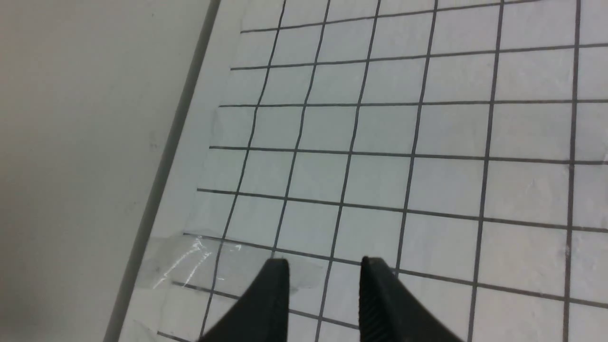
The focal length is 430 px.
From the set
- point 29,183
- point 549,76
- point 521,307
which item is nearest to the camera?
point 521,307

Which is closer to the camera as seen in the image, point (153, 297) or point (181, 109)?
point (153, 297)

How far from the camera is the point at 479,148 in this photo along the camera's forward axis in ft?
0.974

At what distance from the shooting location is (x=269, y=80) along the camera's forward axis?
0.399 metres

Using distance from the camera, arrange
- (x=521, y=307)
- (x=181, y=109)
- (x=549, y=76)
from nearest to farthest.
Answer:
(x=521, y=307), (x=549, y=76), (x=181, y=109)

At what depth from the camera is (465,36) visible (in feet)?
1.085

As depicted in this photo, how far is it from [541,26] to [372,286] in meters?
0.293

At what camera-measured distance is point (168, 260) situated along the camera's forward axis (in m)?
0.376

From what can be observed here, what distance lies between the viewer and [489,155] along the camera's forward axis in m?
0.292

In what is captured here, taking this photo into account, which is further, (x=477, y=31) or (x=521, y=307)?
(x=477, y=31)

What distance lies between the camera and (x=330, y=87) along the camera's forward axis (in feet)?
1.204

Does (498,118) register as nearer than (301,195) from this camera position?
Yes

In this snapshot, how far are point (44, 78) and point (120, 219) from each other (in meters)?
0.140

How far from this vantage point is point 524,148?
28.5 cm

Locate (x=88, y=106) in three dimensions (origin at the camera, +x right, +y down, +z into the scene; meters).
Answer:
(-0.202, -0.065, 0.398)

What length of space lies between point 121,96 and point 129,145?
4.8 cm

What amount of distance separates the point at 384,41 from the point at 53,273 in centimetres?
34.8

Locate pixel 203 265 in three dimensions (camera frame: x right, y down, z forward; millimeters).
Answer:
(-87, 74, 359)

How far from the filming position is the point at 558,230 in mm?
260

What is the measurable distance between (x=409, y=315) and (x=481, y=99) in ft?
0.853

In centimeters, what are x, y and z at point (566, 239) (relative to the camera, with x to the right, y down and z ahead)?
(15.4, 3.7, 25.7)

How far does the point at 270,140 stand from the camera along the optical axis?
37.5 cm

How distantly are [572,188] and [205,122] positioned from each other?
0.307 meters
